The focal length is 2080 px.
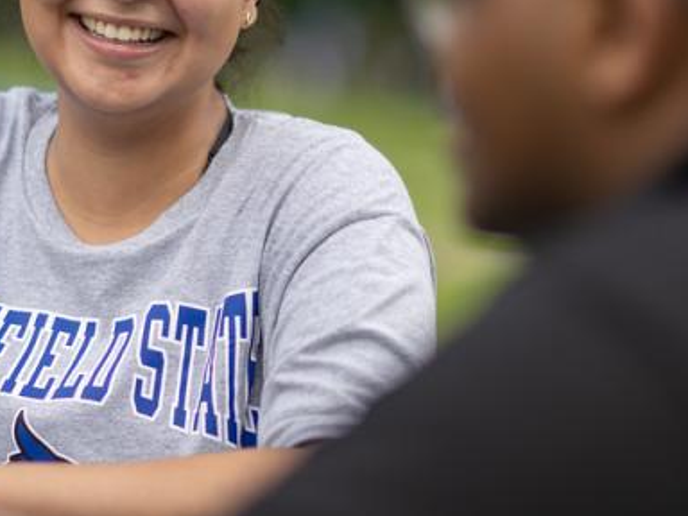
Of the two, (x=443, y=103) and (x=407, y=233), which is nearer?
(x=443, y=103)

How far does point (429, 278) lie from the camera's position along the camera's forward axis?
2.61m

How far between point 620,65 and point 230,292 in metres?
1.32

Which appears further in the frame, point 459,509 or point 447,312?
point 447,312

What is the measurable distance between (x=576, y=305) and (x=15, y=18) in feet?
7.09

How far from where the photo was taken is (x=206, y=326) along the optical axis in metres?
2.66

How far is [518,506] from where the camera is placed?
1.15 meters

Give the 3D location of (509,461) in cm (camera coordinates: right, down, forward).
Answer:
(9, 11, 115)

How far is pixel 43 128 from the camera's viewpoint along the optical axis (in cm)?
303

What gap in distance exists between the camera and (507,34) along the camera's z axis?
1.47m

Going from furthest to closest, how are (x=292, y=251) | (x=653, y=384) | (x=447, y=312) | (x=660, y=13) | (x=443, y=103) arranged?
(x=447, y=312) > (x=292, y=251) > (x=443, y=103) > (x=660, y=13) > (x=653, y=384)

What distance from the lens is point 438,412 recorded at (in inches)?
46.6

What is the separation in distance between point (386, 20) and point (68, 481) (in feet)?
192

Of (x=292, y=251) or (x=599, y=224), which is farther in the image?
(x=292, y=251)

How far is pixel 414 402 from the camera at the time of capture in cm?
120

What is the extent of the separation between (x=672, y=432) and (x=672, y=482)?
1.1 inches

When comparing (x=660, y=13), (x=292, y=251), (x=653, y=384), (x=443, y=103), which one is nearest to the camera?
(x=653, y=384)

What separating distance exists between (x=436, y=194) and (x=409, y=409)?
19984mm

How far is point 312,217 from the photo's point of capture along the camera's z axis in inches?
104

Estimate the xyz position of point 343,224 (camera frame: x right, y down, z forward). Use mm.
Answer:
(-1, -42, 2632)

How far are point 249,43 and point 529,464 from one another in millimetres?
2209

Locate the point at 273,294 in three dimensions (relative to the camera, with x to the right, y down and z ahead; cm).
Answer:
(-9, 5, 265)

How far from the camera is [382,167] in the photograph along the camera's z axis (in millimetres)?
2772
